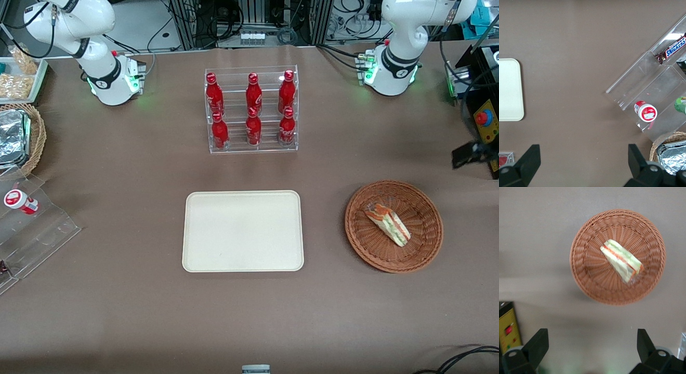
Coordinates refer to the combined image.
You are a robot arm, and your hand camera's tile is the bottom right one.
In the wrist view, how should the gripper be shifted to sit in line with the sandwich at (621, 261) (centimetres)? 6.0 cm to the right and 6.6 cm up in the tool frame.
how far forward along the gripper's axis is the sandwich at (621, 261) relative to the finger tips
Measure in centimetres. 27.7 cm.
